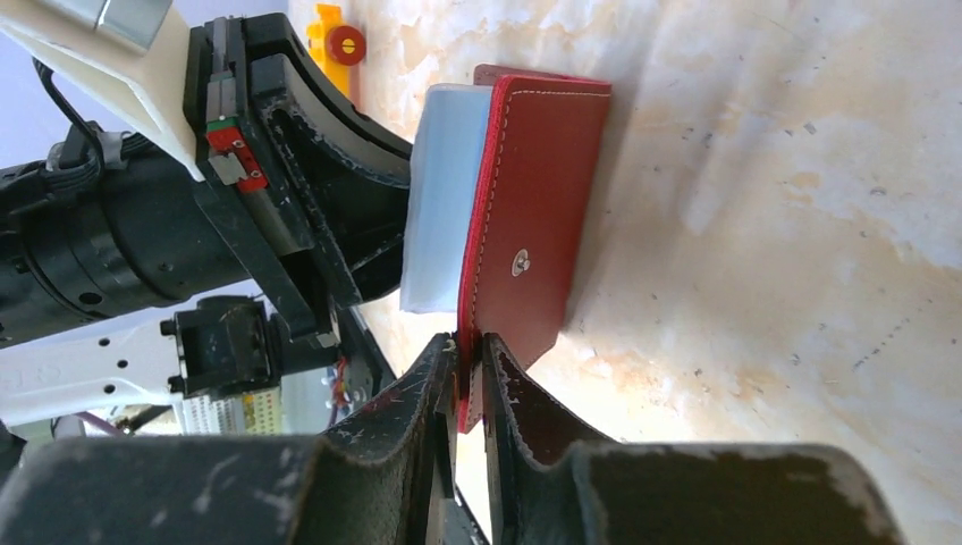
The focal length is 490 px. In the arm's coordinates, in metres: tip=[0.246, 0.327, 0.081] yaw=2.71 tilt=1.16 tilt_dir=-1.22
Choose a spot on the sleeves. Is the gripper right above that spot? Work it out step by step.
Sleeves: at (442, 204)
Spot straight below the gripper: (621, 316)
Gap right in the image ~ -0.007 m
Gap up in the image ~ 0.042 m
Image right, in the arm's axes = (cos(yaw), sin(yaw)) = (cos(2.71), sin(2.71)) = (-0.908, 0.418)
Image up, in the arm's axes = (-sin(yaw), cos(yaw)) = (-0.418, -0.908)
Move = gap right * image right + gap up * image up = -0.007 * (-0.908, 0.418) + 0.042 * (-0.418, -0.908) = (-0.011, -0.041) m
Goal = tip + move = (0.246, 0.327) + (-0.011, -0.041) = (0.235, 0.286) m
Length of the move = sqrt((-0.011)**2 + (-0.041)**2) = 0.042 m
Lined up (within 0.02 m)? 0.042 >= 0.02, so no
